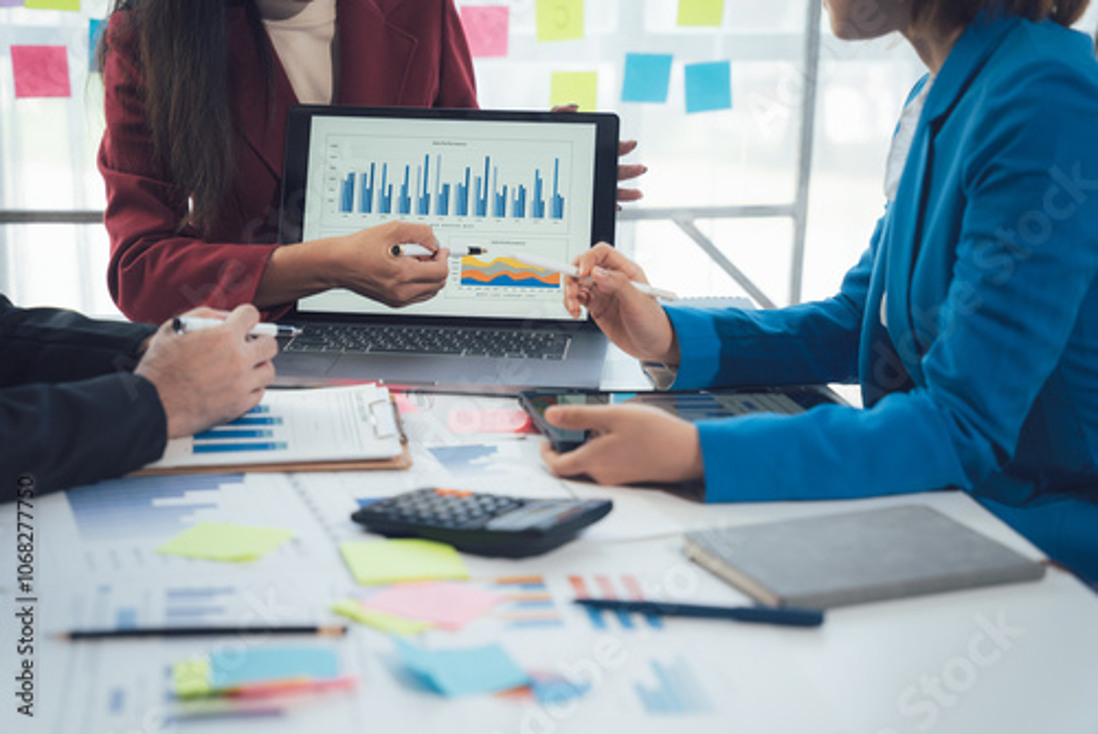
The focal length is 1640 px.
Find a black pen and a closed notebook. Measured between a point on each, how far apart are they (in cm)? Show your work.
Black pen: pixel (205, 631), depth ≈ 95.3 cm
Closed notebook: pixel (857, 559), depth ≈ 101.6 cm
Offset in the image plane ≈ 39.1 cm
Depth offset = 101.6 - 95.3 = 6.3 cm
Total distance = √(offset in the image plane² + depth offset²) = √(39.1² + 6.3²) = 39.6 cm
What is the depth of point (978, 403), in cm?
112.4
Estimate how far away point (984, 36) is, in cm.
120.4
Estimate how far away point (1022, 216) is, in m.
1.12
